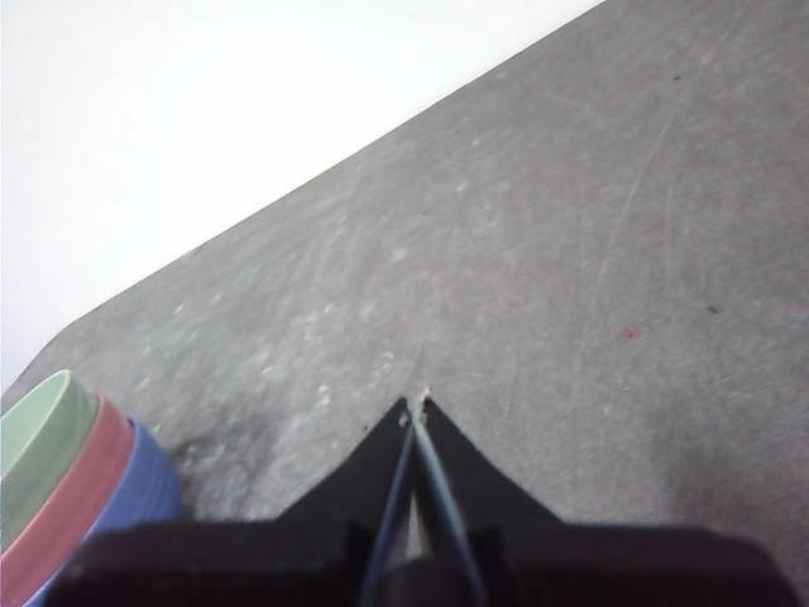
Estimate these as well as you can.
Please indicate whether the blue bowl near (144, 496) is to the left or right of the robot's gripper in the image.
left
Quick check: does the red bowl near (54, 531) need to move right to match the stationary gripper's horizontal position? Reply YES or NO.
YES
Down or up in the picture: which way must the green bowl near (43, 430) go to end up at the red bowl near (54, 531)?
down
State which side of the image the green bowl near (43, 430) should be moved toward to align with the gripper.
right
